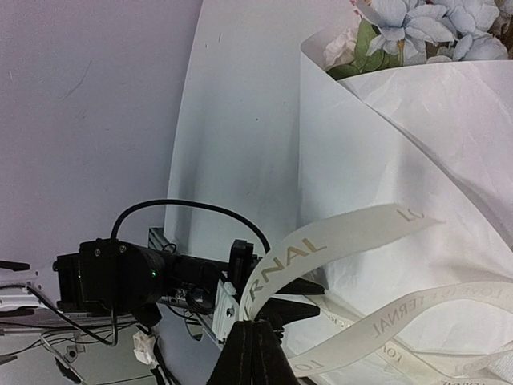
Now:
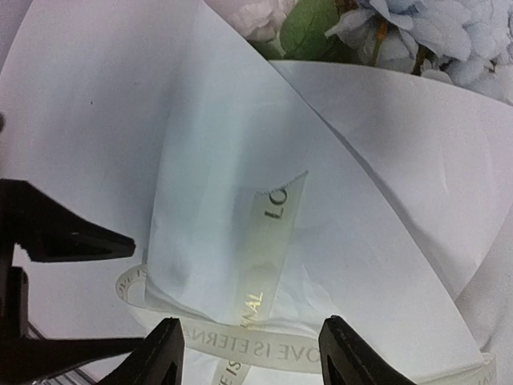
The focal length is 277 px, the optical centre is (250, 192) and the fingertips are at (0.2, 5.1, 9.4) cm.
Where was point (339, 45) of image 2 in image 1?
[387, 55]
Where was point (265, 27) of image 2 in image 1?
[344, 54]
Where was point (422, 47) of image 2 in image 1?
[427, 42]
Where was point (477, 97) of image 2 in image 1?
[469, 64]
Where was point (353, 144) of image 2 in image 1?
[396, 121]
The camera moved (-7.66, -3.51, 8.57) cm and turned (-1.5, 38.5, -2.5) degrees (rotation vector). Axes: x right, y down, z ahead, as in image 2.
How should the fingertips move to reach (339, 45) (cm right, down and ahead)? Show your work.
Match in image 1: (387, 55)
Lens distortion: too large to triangulate
Estimated depth ~ 13.8 cm
Right of the camera ~ 5.1 cm
Down from the camera ~ -8.5 cm
From the fingertips = (right, down, depth) - fingertips = (5.1, -8.5, 13.8) - (0.2, 5.1, 9.4) = (4.9, -13.6, 4.4) cm
Is that point where the fingertips would close? no
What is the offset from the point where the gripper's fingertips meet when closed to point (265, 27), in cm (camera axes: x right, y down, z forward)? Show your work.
Match in image 1: (344, 54)
Lens distortion: too large to triangulate
Estimated depth ~ 14.9 cm
Right of the camera ~ 0.9 cm
Down from the camera ~ -10.1 cm
From the fingertips = (right, down, depth) - fingertips = (0.9, -10.1, 14.9) - (0.2, 5.1, 9.4) = (0.7, -15.2, 5.5) cm
Is that point where the fingertips would close? no
